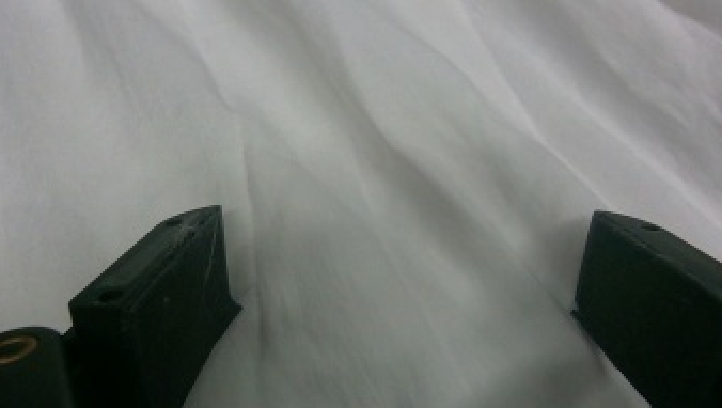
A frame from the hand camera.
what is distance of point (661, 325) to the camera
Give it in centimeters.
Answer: 7.5 centimetres
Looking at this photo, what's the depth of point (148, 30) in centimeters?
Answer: 16.2 centimetres
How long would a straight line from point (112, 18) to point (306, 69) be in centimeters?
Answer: 7.4 centimetres
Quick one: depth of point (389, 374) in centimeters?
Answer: 9.3 centimetres
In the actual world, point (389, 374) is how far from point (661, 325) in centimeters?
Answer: 5.0 centimetres
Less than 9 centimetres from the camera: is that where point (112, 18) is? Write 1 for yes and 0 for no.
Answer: 0
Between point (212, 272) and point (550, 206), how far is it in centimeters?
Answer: 8.0 centimetres
